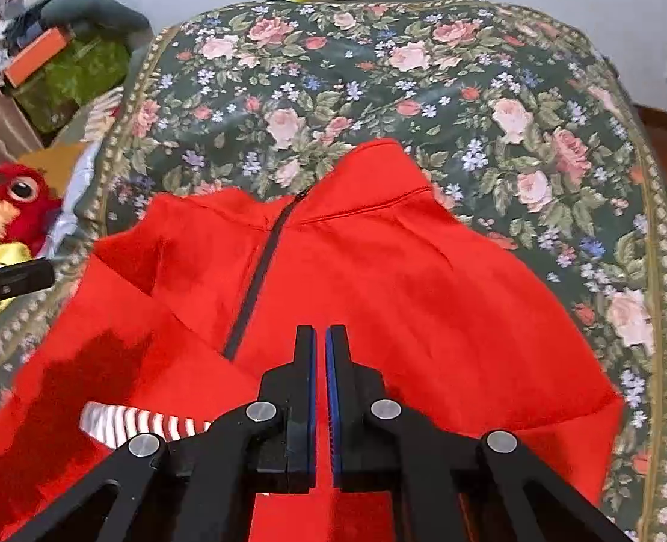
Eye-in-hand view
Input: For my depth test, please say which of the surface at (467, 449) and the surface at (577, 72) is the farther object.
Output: the surface at (577, 72)
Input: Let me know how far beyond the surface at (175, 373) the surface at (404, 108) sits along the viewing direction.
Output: 10 cm
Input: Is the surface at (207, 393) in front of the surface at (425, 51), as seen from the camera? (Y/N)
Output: Y
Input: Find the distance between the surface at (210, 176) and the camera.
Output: 42 cm
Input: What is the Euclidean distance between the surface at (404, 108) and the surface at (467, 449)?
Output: 33 cm
